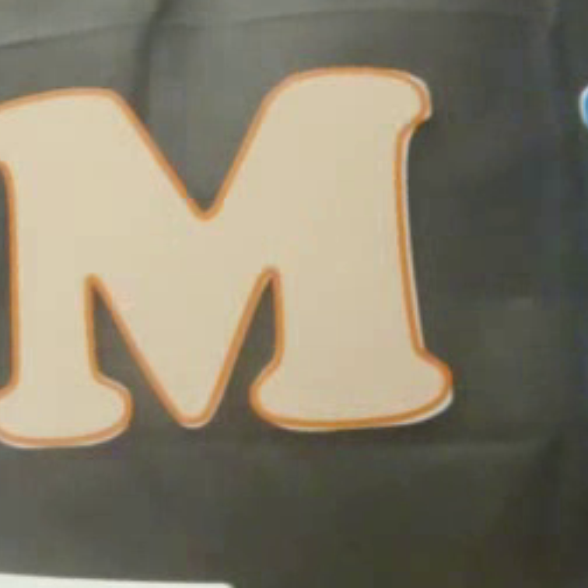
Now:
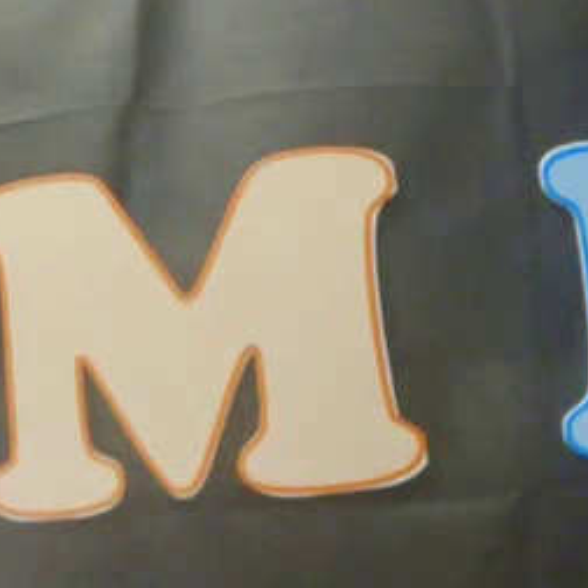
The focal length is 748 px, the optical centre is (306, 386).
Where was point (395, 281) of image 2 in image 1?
[425, 208]
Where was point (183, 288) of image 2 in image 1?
[201, 205]
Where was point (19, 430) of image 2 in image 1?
[23, 351]
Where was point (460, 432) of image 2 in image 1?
[488, 370]
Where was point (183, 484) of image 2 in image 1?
[193, 412]
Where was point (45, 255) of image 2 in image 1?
[57, 170]
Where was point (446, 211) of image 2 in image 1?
[481, 139]
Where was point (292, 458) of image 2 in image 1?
[309, 389]
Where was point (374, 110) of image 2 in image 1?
[409, 34]
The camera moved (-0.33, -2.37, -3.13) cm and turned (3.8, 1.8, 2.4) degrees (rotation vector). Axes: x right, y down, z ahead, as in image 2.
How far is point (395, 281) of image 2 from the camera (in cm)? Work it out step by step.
In image 1: (425, 208)
Lens distortion: too large to triangulate
Estimated depth ~ 58.1 cm
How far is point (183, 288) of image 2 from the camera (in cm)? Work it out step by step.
In image 1: (201, 205)
Lens distortion: too large to triangulate
Estimated depth ~ 58.3 cm
